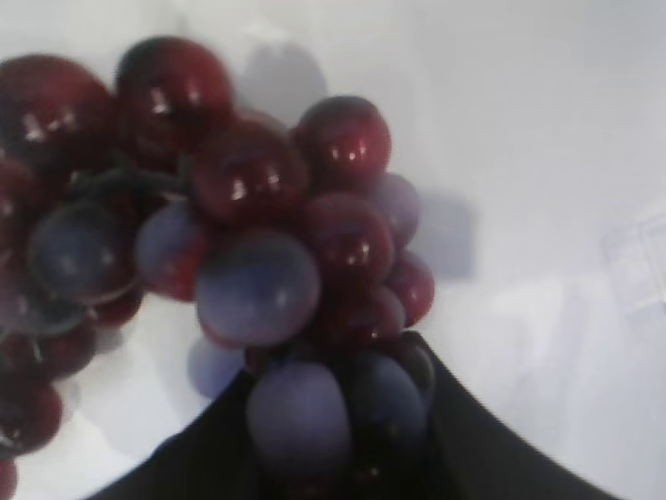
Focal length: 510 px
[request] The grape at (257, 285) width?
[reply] 0.019 meters
